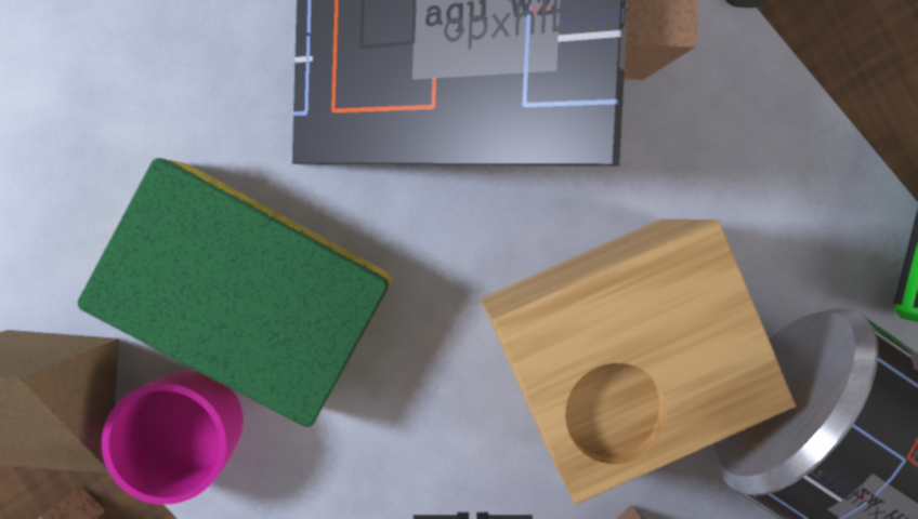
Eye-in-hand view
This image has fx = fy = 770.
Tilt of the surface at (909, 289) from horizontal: 67 degrees
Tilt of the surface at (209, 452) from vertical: 90 degrees
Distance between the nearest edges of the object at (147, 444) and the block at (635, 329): 99 millimeters
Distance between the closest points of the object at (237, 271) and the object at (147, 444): 6 millimeters
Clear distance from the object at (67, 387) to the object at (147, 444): 8 millimeters
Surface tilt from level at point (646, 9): 0 degrees
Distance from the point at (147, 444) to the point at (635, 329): 186 millimeters
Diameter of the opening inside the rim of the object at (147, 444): 38 millimeters
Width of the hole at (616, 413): 32 millimeters
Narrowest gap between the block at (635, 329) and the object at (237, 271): 35 millimeters
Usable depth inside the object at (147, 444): 26 millimeters
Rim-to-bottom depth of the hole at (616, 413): 8 millimeters
